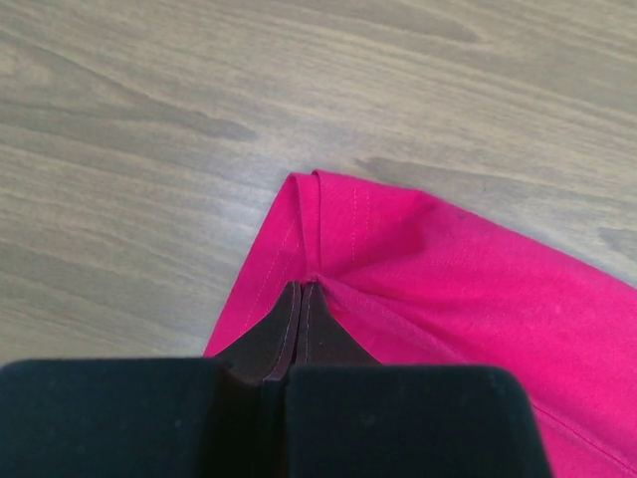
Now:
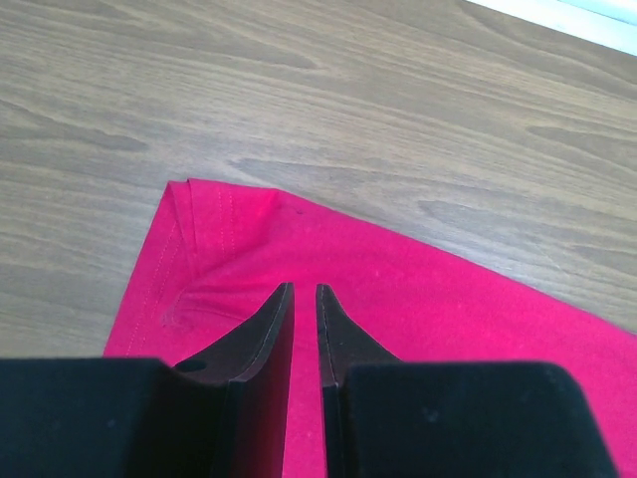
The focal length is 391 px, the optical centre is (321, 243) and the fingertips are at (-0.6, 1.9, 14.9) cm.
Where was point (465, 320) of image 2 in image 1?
out of view
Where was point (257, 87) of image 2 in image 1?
[399, 64]
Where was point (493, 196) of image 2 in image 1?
out of view
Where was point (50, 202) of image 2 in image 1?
[139, 197]
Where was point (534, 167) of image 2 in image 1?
out of view
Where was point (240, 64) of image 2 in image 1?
[379, 33]
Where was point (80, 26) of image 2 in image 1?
out of view
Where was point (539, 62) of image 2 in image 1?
out of view
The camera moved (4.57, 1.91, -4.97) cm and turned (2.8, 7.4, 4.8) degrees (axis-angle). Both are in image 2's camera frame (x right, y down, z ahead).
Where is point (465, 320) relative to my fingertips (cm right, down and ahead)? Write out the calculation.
In image 1: out of view, so can't triangulate
Depth ≈ 25.6 cm
Right of the camera = (x - centre x) * depth / focal length = (465 - 321) * 25.6 / 391 = 9.4 cm
Down from the camera = (y - centre y) * depth / focal length = (320 - 243) * 25.6 / 391 = 5.0 cm
Offset = (right, down, depth) - fingertips = (9.4, 5.0, 25.6) - (-0.6, 1.9, 14.9) = (10.0, 3.1, 10.7) cm
Between the fingers? no
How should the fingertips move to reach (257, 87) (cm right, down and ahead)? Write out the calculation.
In image 1: (399, 64)
Lens distortion: small
Without the rotation = (399, 64) rotated by (-2.8, -7.4, -4.8) degrees = (333, 85)
Parallax in x = 333 - 257 = 76 px
Pixels from centre = 333 - 321 = 12 px
Depth = (focal length * move right - pixels from centre * move ahead) / parallax = (391 * 4.57 - 12 * (-4.97)) / 76 = (1786.87 - (-59.64)) / 76 = 1846.51 / 76 = 24.3 cm
Right of the camera = (x - centre x) * depth / focal length = (257 - 321) * 24.3 / 391 = -4.0 cm
Down from the camera = (y - centre y) * depth / focal length = (87 - 243) * 24.3 / 391 = -9.7 cm
Offset = (right, down, depth) - fingertips = (-4.0, -9.7, 24.3) - (-0.6, 1.9, 14.9) = (-3.4, -11.6, 9.4) cm
Between the fingers? no
